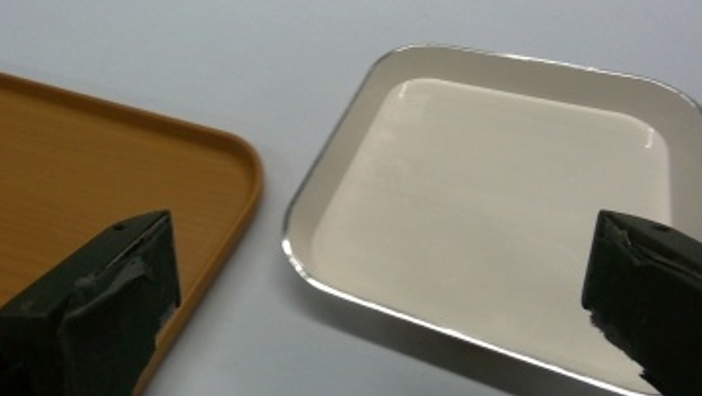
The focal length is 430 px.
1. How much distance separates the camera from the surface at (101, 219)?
The camera sees the surface at (101, 219) at a depth of 194 millimetres.
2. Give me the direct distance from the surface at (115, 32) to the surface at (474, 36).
The Euclidean distance from the surface at (115, 32) to the surface at (474, 36) measures 246 millimetres.
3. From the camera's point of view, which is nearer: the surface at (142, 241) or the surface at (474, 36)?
Between the surface at (474, 36) and the surface at (142, 241), the nearer to the camera turns out to be the surface at (142, 241).
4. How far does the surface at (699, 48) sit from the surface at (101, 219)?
The actual distance between the surface at (101, 219) and the surface at (699, 48) is close to 326 millimetres.
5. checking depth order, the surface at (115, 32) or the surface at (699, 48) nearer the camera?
For the surface at (115, 32) versus the surface at (699, 48), closer to the camera is the surface at (699, 48).
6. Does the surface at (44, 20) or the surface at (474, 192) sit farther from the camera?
When the surface at (44, 20) and the surface at (474, 192) are compared by camera distance, the farther is the surface at (44, 20).
